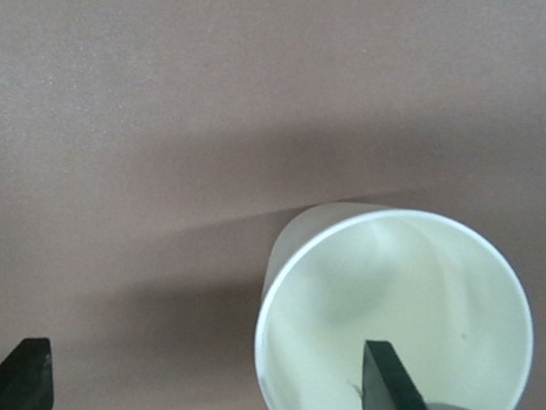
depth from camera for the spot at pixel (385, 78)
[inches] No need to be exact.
9 inches.
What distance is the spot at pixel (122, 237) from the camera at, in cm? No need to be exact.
22 centimetres.
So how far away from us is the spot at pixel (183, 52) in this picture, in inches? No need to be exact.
8 inches.
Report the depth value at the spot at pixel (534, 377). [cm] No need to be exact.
25 centimetres.
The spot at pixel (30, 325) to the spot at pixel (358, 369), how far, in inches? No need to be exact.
5 inches.
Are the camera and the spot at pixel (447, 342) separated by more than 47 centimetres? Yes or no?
No.
